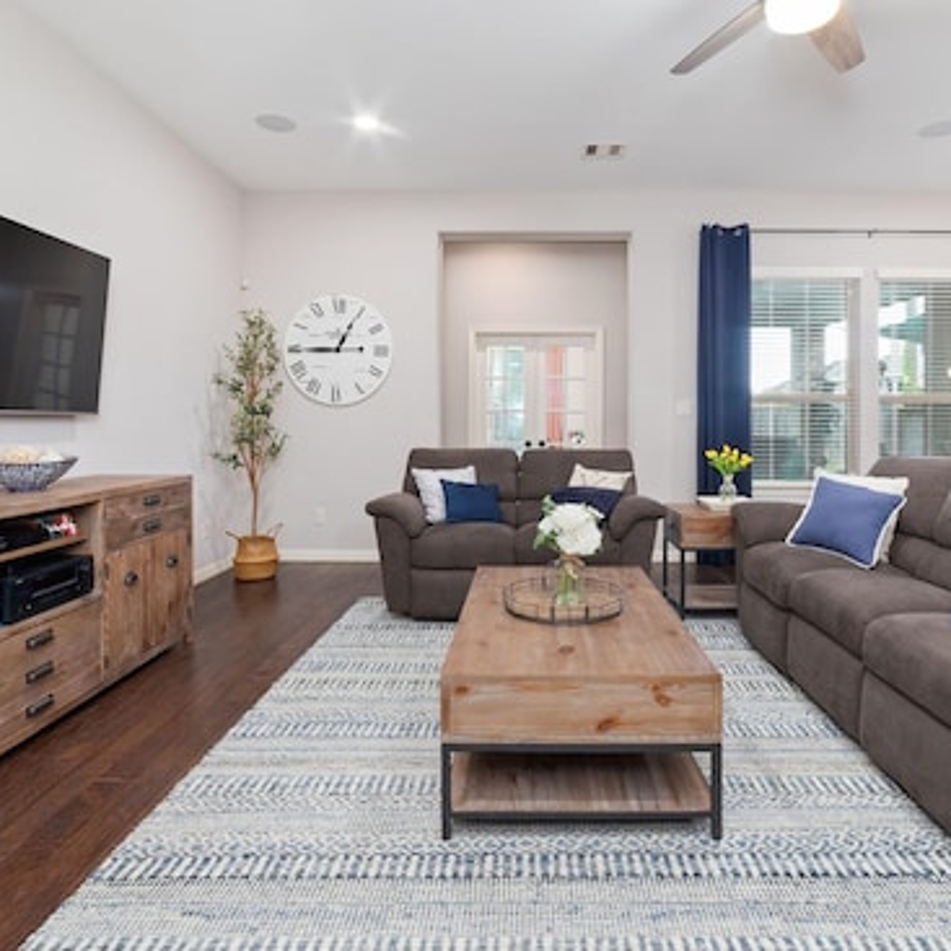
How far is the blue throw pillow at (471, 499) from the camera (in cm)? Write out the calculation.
Endpoints: (443, 501), (500, 501)
Physical size ≈ 35.3 cm
Apparent size = 500 − 443 = 57 px
Focal length ≈ 670 px
Distance from the camera = focal length × physical size ÷ apparent size = 670 × 35.3 ÷ 57 = 414.9 cm
